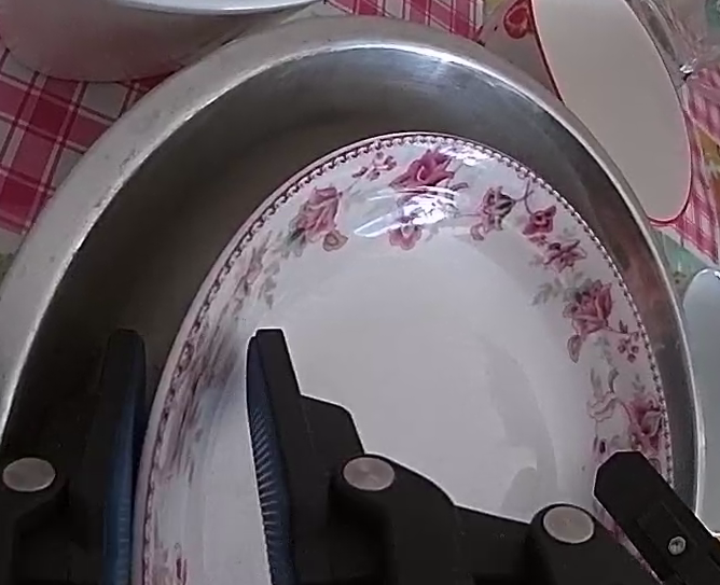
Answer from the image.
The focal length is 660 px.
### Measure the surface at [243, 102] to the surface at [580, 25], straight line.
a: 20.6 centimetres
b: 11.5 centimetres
a

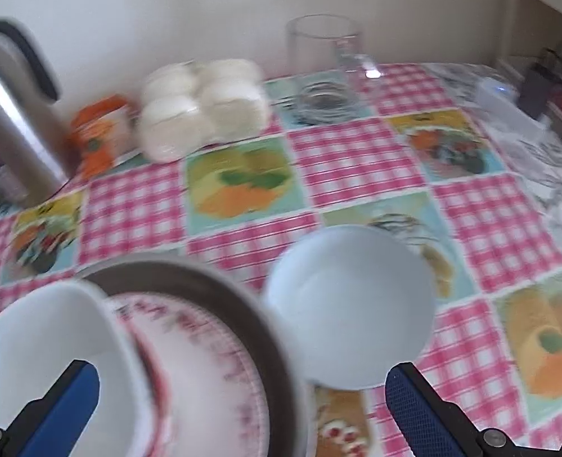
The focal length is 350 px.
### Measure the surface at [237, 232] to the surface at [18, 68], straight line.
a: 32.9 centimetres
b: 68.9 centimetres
a

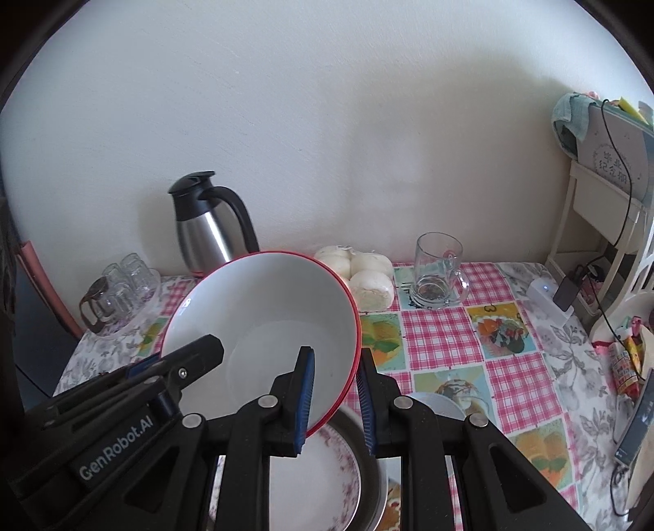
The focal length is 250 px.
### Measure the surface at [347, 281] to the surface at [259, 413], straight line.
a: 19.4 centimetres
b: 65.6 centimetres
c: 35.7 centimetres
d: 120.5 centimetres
c

